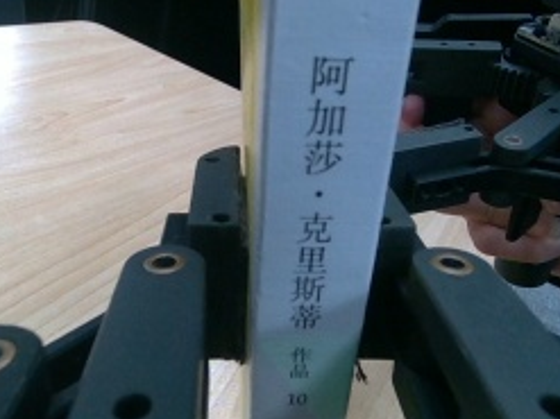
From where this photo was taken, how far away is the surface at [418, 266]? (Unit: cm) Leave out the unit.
7.6
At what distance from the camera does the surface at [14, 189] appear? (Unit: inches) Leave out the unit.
12.5
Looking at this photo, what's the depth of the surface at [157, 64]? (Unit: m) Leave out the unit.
0.587
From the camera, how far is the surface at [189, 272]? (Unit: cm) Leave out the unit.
7.2
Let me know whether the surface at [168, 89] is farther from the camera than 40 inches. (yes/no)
no
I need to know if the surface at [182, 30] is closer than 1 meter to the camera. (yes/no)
no
